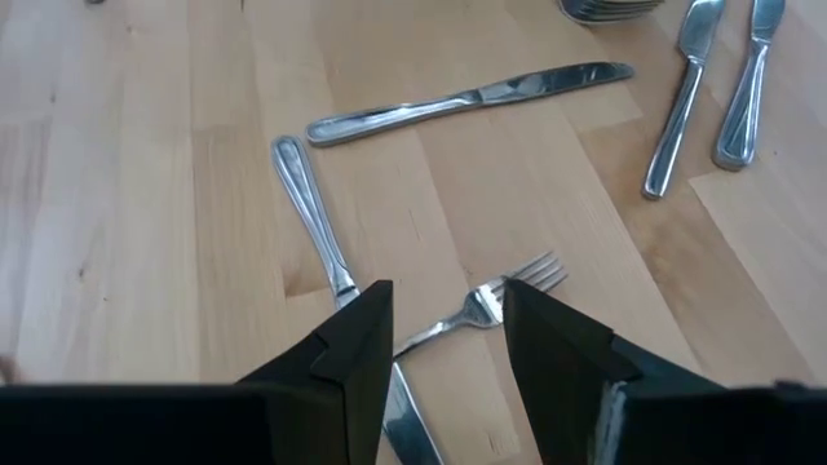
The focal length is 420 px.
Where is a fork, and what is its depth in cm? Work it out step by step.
Location: (540, 271)
Endpoints: (468, 293), (487, 328)
Apparent size = √((487 - 468)² + (328 - 293)²) = 40 px
Real size ≈ 2.0 cm
Depth = focal length × real size / apparent size = 420 × 2.0 / 40 = 21.0 cm
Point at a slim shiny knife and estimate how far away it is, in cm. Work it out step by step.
Location: (340, 128)
Endpoints: (306, 136), (624, 64)
Apparent size = √((624 - 306)² + (136 - 64)²) = 326 px
Real size ≈ 21.4 cm
Depth = focal length × real size / apparent size = 420 × 21.4 / 326 = 27.6 cm
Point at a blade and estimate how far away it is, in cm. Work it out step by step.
Location: (547, 83)
Endpoints: (481, 96), (629, 66)
Apparent size = √((629 - 481)² + (96 - 66)²) = 151 px
Real size ≈ 10.3 cm
Depth = focal length × real size / apparent size = 420 × 10.3 / 151 = 28.6 cm
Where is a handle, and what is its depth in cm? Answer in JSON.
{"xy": [659, 175], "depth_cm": 23.9}
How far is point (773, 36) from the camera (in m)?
0.283
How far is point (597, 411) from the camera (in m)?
0.063
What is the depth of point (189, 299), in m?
0.223
